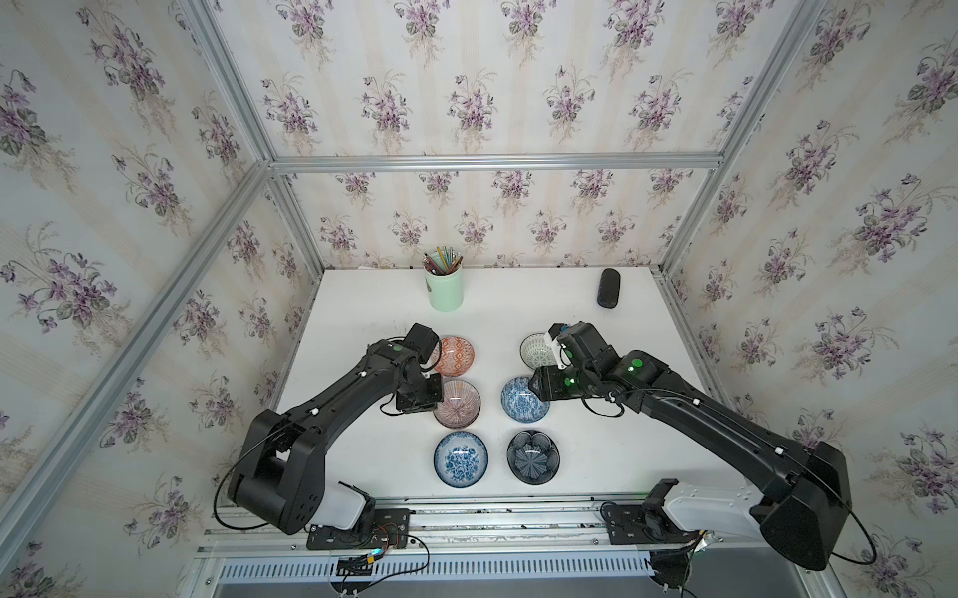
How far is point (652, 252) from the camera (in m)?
1.236
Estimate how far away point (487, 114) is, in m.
0.907
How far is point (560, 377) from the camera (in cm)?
68.6
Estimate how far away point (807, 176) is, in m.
0.767
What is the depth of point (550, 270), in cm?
126.0
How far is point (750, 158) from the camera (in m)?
0.909
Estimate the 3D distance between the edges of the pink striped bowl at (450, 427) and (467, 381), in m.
0.114
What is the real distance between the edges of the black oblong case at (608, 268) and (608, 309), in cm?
16.0
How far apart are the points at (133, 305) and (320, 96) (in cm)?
58.7
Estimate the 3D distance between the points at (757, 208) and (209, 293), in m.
1.278
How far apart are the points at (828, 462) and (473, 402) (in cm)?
62.6
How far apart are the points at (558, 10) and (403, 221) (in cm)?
66.1
